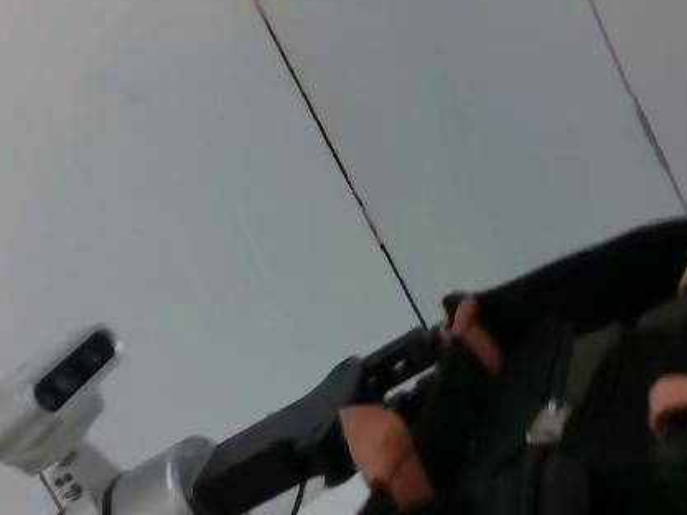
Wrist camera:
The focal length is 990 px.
Is the spot at pixel (243, 323) in excess of 1.3 m from the lens? Write 1 for yes and 0 for no.
=> 0
how much further is the spot at pixel (328, 208) than the spot at pixel (486, 201) from the cam
(Unit: meters) Round it.
=> 0.14
Camera distance of the spot at pixel (577, 66) in meters? Round it.
=> 0.74
1.6 m: is the spot at pixel (35, 155) farther than that from the camera? Write 1 for yes and 0 for no.
=> 0
